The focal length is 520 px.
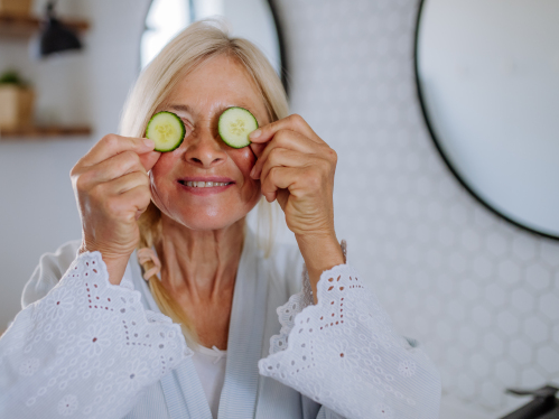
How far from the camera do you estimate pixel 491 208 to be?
1.38m

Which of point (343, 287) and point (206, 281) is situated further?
point (206, 281)

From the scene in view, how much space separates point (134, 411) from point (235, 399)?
0.21m

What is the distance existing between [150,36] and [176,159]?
5.49 feet

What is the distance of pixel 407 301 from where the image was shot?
1.65 meters

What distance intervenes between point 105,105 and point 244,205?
80.0 inches

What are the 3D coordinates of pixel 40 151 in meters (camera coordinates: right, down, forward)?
(-1.46, -0.35, 3.16)

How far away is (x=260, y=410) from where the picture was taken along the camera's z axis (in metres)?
1.11

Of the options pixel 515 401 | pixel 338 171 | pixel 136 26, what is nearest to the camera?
pixel 515 401

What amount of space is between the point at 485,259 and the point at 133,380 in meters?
0.99

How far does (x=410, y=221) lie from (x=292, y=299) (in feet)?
2.24

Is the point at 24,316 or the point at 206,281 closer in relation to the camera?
the point at 24,316

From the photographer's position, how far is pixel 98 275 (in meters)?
0.95

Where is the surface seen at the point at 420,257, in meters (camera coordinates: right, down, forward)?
(0.43, 0.15, 1.60)

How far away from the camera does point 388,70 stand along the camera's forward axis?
1.62 metres

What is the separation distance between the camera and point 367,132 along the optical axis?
1710mm

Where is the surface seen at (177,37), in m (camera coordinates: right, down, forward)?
(-0.24, -0.40, 1.21)

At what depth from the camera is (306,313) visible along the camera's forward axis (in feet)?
3.17

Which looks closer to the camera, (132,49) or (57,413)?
(57,413)

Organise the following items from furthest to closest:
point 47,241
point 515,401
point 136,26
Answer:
1. point 47,241
2. point 136,26
3. point 515,401

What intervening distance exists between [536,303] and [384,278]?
482 mm

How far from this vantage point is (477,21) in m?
1.38

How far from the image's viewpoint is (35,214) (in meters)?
3.18
